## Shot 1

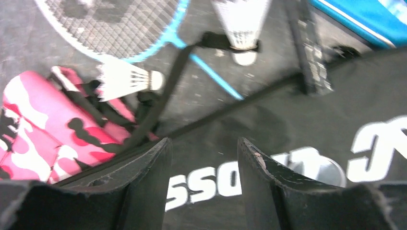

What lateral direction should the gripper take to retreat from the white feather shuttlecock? right
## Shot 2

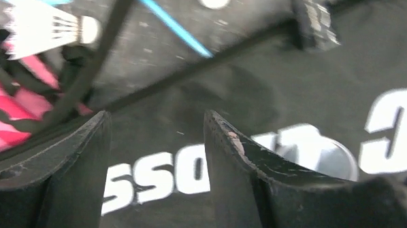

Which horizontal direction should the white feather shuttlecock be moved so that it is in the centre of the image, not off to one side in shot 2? right
